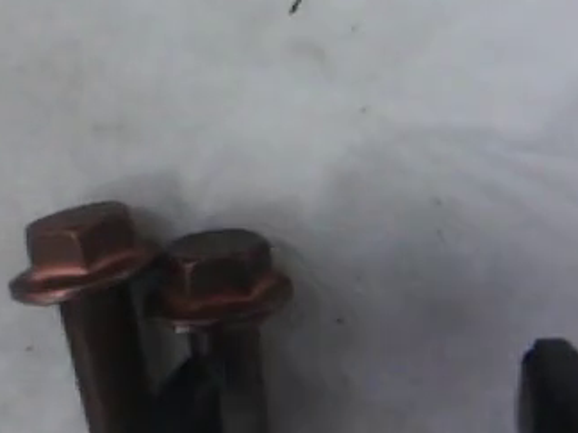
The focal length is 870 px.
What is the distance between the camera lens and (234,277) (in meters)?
0.12

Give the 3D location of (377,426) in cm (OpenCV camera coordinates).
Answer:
(1.3, 3.1, 13.0)

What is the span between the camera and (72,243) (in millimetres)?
118

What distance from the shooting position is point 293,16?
4.71 inches

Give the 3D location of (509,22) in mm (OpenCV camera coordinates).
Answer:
(31, -27, 118)

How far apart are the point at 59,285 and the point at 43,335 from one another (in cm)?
1.7

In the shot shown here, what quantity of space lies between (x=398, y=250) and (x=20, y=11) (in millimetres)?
62

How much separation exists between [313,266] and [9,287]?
41 millimetres

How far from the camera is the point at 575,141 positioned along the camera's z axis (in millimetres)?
121

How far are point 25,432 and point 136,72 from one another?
0.178 ft

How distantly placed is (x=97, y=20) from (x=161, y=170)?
2.2 centimetres

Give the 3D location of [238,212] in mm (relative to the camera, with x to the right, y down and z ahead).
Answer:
(-7, -1, 126)

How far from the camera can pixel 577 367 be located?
0.358 ft

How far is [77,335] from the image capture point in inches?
4.78

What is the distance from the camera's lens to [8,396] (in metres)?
0.13

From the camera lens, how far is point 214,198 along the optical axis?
4.95 inches

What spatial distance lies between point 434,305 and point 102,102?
0.06 meters

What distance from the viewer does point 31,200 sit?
12.7cm
